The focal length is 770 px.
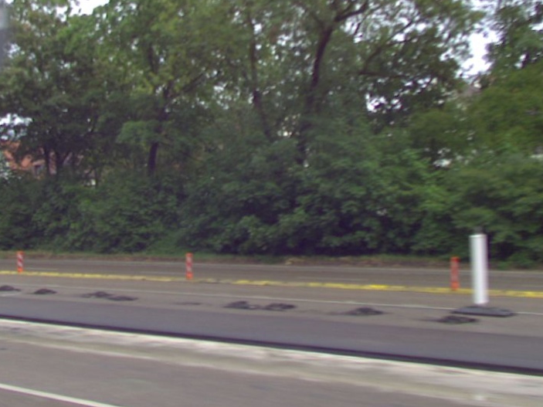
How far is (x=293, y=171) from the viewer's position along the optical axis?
1175 inches

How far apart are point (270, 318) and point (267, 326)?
3.16ft

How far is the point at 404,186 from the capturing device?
2629 cm

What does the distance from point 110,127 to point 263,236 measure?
14.6m

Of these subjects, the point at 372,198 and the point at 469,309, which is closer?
the point at 469,309

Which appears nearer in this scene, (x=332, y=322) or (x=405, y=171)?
(x=332, y=322)

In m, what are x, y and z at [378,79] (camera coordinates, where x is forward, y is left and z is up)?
(34.75, -4.55, 5.21)

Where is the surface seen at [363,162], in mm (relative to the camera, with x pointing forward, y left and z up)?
(26623, -2988, 1324)

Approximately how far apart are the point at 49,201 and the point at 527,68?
20.9m

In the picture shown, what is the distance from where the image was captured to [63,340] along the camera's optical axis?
34.2 ft

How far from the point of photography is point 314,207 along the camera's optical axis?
26.7m

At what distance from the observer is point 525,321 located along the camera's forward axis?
12.0 metres

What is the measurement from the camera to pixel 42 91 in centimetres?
3402

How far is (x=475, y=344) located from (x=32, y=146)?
28.3 meters

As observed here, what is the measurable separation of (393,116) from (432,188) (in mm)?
9741

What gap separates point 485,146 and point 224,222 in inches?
389

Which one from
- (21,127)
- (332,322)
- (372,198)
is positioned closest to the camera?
(332,322)

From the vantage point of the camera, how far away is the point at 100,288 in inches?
745

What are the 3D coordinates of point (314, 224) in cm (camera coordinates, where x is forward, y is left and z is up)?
(2661, -139, -69)

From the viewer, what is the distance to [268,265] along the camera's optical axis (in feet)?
91.0

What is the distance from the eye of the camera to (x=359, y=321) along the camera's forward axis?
11.8m

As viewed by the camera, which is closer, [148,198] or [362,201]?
[362,201]

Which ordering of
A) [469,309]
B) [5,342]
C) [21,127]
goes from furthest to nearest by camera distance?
[21,127] → [469,309] → [5,342]
